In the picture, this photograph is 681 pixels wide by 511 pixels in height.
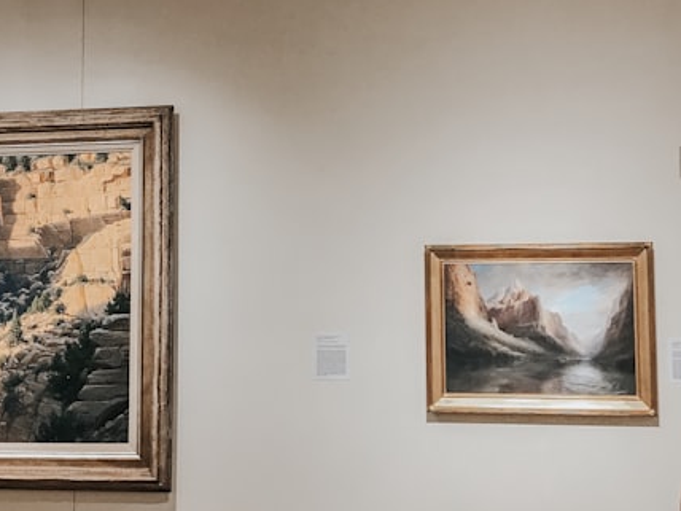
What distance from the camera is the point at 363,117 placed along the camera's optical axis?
9.03 metres

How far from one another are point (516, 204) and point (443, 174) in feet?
1.78

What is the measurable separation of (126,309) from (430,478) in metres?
2.46

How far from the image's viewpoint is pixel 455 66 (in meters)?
8.95

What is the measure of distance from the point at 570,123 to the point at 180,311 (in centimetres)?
303

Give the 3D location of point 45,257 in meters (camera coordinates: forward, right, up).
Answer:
(9.31, -2.17, -0.01)

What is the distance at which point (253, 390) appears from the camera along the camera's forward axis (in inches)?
354

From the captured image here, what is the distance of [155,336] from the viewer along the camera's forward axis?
29.6 feet

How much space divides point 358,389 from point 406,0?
275 centimetres

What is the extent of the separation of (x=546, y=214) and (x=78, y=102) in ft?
11.5

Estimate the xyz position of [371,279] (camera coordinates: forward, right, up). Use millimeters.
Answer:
(8926, 212, -164)

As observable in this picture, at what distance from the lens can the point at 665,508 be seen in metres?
8.49

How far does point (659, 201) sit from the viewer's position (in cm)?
867

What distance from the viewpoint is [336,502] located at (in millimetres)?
8830

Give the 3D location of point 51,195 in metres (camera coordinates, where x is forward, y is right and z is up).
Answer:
(9.32, -2.13, 0.45)

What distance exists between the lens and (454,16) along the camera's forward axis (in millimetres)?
8983

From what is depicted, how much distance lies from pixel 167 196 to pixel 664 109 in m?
3.48

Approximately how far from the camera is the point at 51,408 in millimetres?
9194
